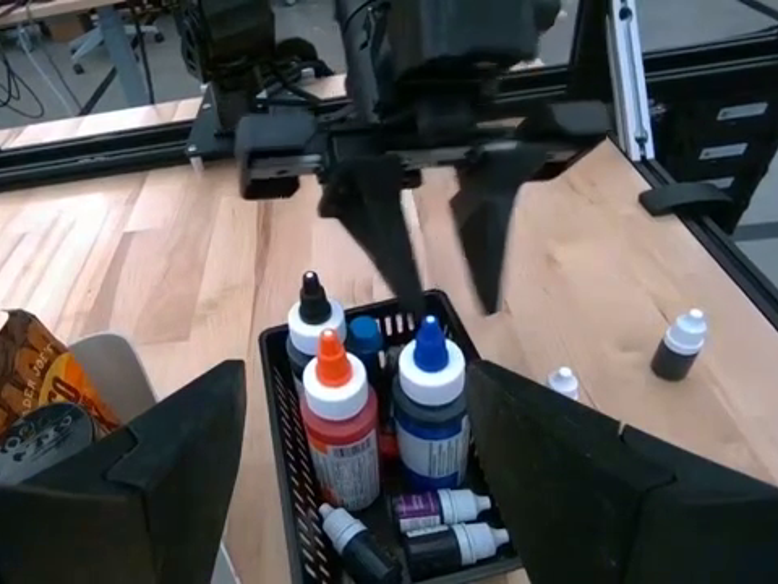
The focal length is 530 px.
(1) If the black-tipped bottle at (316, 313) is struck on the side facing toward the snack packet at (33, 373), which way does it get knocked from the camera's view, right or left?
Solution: Right
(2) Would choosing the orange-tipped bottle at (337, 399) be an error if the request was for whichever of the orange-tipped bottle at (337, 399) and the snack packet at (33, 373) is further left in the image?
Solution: Yes
